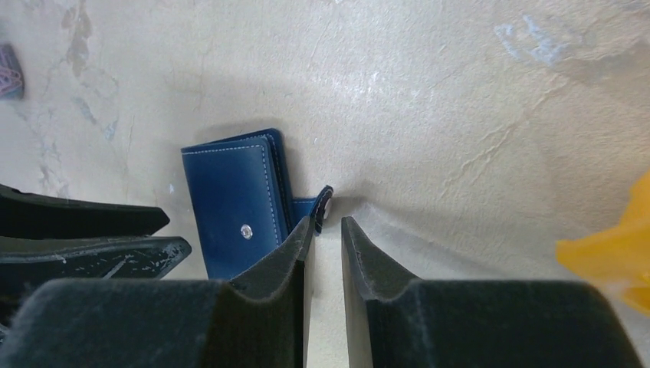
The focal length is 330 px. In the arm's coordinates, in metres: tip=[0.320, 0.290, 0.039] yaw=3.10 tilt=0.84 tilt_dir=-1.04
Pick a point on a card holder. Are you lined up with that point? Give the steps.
Card holder: at (249, 212)
Going straight down, the gripper lands at: (356, 209)
Offset right in the image: about -0.060 m
Offset up in the image: about -0.007 m
Image right, in the arm's axes = (cos(yaw), sin(yaw)) = (cos(3.10), sin(3.10)) = (-0.999, 0.042)
Image up, in the arm's axes = (-sin(yaw), cos(yaw)) = (-0.042, -0.999)
Move = offset right * image right + offset up * image up = -0.060 * (-0.999, 0.042) + (-0.007) * (-0.042, -0.999) = (0.060, 0.004) m
Goal = tip + move = (0.320, 0.290) + (0.060, 0.004) = (0.380, 0.294) m
Length of the move = sqrt(0.060^2 + 0.004^2) = 0.060 m
Lined up (within 0.02 m)? 0.060 >= 0.02, so no
